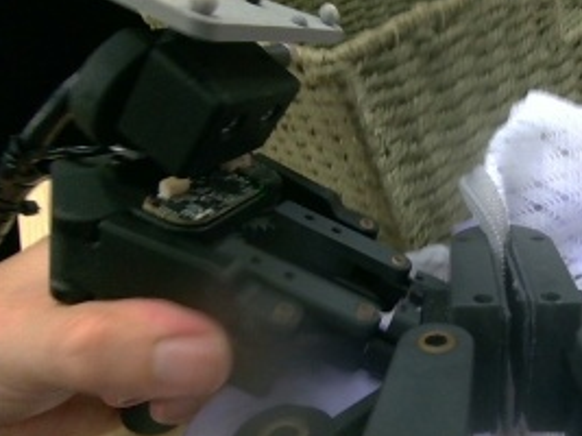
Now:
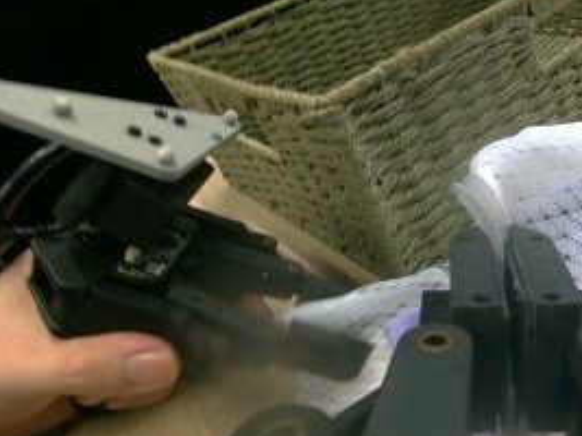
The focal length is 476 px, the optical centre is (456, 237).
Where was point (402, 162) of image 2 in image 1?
[412, 131]
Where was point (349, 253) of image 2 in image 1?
hidden
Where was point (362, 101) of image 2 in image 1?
[373, 60]
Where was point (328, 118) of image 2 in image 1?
[334, 78]
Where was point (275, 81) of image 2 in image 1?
hidden
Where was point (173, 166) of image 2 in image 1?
moved
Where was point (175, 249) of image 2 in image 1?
moved
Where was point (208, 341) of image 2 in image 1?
moved
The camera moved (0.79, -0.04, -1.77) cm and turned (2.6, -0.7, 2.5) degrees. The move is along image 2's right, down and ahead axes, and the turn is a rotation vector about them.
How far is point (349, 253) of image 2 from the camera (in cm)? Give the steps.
Match in image 1: hidden, so can't triangulate
Depth ≈ 30.3 cm
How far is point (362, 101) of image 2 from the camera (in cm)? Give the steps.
Match in image 1: (373, 60)
Lens distortion: small
With the camera's turn undone = (373, 60) rotated by (-2.6, 0.7, -2.5) degrees = (373, 88)
Disparity in y = 88 - 101 = -13 px
Pixels from centre = 88 - 237 = -149 px
Depth = (focal length · move down - pixels from centre · move ahead) / disparity = (476 · (-0.04) - (-149) · (-1.77)) / (-13) = (-19.04 - 263.73) / (-13) = -282.77 / (-13) = 21.8 cm
